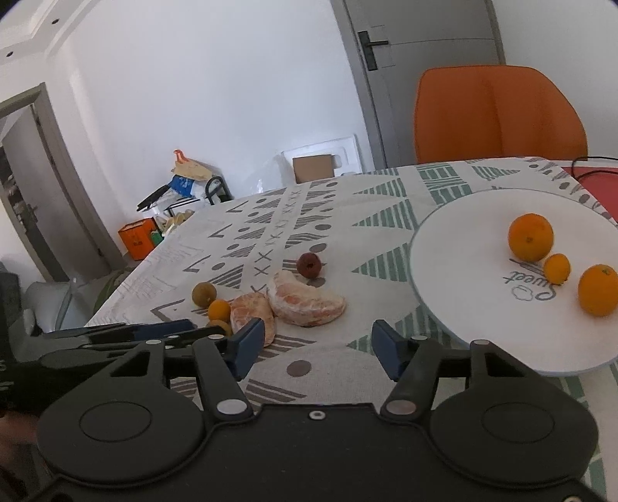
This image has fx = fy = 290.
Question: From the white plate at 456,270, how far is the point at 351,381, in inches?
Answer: 4.6 inches.

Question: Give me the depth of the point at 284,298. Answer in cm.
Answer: 23.9 centimetres.

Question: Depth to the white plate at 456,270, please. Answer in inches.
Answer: 8.3 inches.

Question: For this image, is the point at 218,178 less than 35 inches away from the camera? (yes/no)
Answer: No.

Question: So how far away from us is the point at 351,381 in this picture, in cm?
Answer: 17.7 centimetres.

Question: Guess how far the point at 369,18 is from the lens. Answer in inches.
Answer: 43.8 inches.

